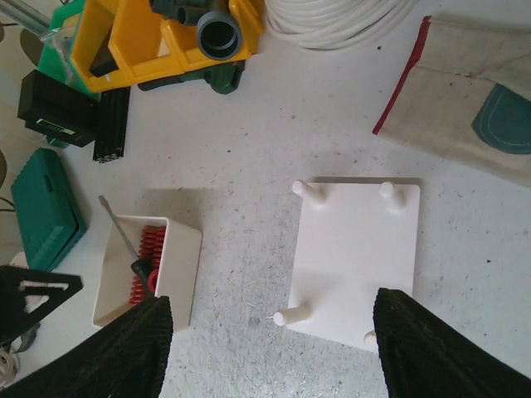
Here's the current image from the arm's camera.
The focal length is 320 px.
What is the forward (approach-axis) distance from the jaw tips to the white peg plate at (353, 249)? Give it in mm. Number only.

198

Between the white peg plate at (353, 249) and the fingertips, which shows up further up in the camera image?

the white peg plate at (353, 249)

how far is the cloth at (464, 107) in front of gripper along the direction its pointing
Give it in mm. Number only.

245

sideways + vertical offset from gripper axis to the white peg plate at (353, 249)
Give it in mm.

86 to the right and 121 down

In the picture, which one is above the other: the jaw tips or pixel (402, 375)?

the jaw tips

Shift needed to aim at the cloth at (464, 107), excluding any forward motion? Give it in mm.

187 to the right and 12 up

